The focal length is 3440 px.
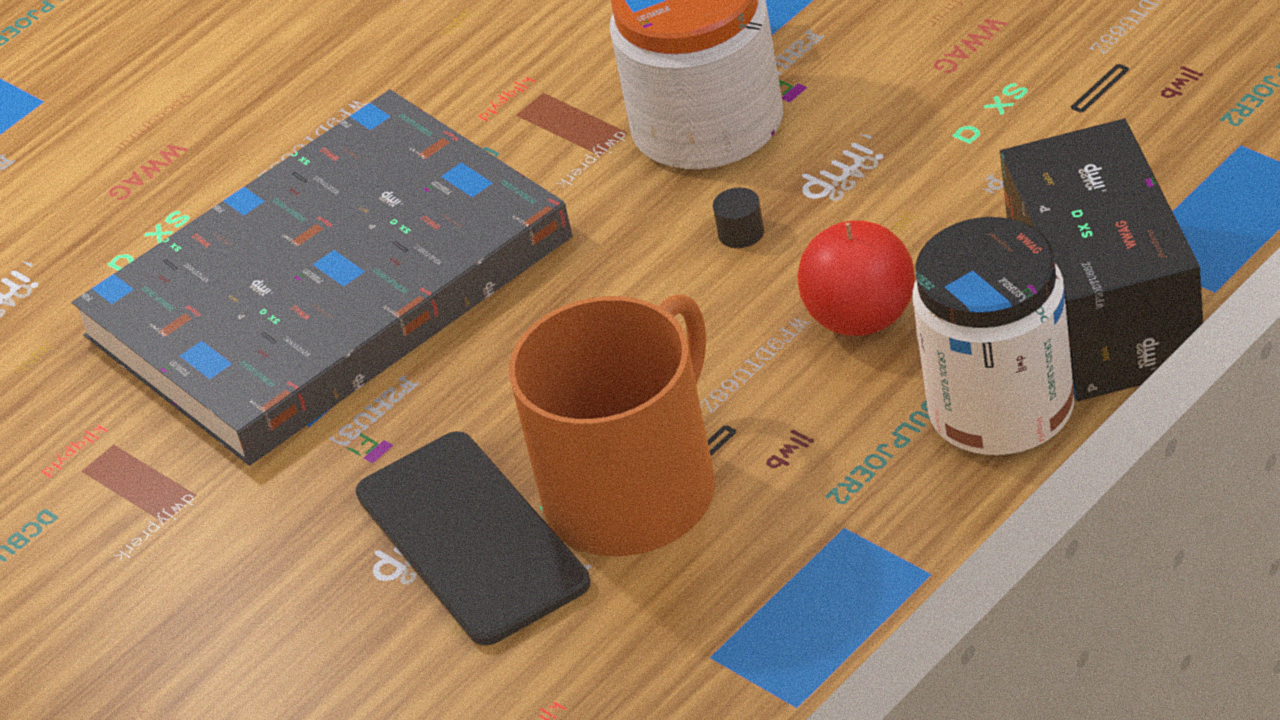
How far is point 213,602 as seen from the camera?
5.823 feet

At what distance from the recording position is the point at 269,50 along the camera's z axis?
6.900 feet

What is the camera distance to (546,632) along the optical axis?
67.88 inches

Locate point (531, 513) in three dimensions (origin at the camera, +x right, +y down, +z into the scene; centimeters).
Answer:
(-5.6, 7.9, 177.4)

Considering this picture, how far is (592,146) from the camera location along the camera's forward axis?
1990 mm

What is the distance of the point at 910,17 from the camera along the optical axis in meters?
2.030

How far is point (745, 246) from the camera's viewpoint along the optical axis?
6.256 feet

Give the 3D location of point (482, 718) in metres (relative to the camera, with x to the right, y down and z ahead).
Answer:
(-0.077, 0.176, 1.690)

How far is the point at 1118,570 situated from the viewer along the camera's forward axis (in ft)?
3.876

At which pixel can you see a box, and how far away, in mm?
(1108, 252), 1752 mm

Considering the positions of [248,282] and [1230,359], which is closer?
[1230,359]

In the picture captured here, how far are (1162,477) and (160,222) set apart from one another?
0.949 meters

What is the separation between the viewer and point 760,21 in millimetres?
1918

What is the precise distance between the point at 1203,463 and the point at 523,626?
23.36 inches

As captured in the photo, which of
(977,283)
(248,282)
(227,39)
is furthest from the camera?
(227,39)

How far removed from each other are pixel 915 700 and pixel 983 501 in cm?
64.1

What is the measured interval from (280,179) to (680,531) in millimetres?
367

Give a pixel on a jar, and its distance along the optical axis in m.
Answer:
(993, 336), 1.701 m

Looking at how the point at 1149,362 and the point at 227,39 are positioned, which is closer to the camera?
the point at 1149,362
